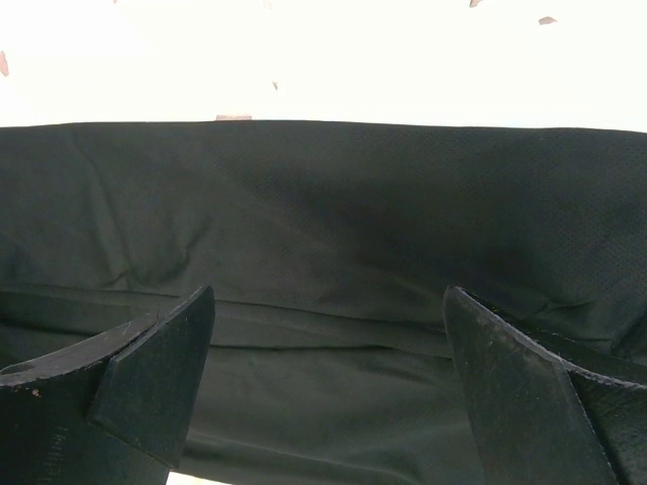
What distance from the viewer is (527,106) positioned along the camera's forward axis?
0.451 ft

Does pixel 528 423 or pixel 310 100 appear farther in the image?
pixel 310 100

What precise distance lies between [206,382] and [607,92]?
238mm

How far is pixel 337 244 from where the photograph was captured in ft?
0.585

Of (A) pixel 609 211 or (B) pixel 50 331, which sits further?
(B) pixel 50 331

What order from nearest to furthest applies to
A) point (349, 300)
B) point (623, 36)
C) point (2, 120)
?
point (623, 36), point (349, 300), point (2, 120)

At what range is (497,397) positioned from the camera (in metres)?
0.103

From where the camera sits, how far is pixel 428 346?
0.184 metres

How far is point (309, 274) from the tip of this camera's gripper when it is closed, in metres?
0.041

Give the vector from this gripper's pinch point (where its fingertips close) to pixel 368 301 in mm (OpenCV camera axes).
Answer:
(18, 6, 34)

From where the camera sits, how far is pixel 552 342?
0.091 m

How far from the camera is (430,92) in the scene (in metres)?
0.145

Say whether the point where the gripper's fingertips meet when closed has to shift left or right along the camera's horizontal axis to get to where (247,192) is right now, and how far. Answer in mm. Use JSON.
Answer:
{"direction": "left", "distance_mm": 37}

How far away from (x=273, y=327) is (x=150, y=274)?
76 millimetres

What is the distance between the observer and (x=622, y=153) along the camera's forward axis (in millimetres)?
134

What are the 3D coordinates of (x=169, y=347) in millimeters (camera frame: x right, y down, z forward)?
(-44, 27, 108)

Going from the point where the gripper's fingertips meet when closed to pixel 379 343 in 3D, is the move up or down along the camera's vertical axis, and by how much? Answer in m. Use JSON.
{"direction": "down", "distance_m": 0.027}

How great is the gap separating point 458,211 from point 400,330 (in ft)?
0.204

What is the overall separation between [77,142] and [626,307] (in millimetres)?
259

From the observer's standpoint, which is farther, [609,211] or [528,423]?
[609,211]

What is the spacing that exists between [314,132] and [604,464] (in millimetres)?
138

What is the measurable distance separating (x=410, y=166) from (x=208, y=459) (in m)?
0.235

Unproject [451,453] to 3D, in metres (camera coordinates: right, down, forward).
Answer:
(0.062, 0.106, 0.204)

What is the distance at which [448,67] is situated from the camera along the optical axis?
0.140 meters

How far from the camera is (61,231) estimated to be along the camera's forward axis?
0.226 meters

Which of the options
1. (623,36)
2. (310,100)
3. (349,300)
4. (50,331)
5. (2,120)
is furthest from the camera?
(50,331)

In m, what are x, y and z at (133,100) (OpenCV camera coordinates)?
(-0.091, -0.068, 0.181)
